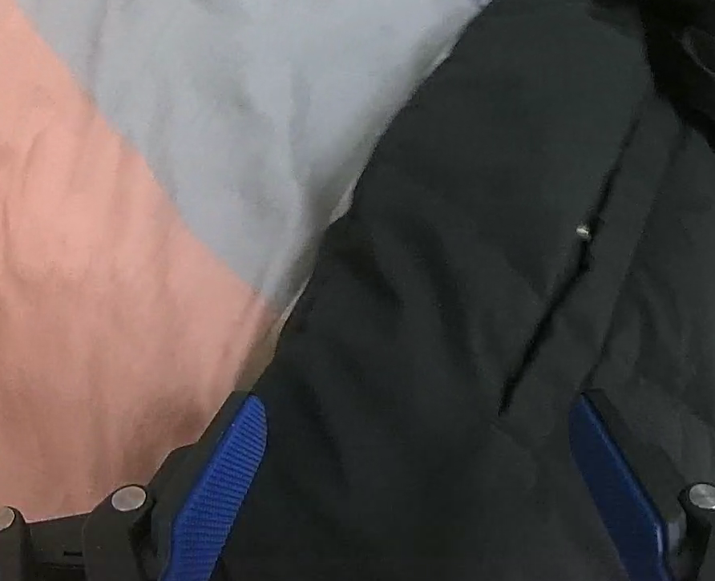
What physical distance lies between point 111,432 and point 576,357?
16.0cm

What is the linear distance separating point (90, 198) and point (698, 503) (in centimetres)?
17.6

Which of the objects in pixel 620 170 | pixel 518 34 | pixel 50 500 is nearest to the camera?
pixel 50 500

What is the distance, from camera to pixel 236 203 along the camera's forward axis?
0.160 meters

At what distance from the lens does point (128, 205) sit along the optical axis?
14.7cm

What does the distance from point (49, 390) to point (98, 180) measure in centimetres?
6.8

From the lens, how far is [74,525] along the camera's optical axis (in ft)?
0.241

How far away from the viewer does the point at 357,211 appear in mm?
145

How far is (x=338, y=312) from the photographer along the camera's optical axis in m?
0.145

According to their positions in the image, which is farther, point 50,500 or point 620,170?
point 620,170

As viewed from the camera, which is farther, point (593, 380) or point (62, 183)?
point (593, 380)

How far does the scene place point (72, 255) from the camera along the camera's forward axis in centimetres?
13.8

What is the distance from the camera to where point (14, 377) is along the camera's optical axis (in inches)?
5.00

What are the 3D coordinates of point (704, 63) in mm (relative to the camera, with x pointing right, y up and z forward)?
(191, 127, 204)

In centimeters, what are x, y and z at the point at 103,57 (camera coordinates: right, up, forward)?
(-9.1, 7.8, 14.2)

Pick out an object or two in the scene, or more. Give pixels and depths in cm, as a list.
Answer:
- jacket [547, 307]: 16.2 cm
- bed [26, 187]: 13.3 cm

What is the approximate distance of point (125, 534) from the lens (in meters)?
0.067

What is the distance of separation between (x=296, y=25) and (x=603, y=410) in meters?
0.167
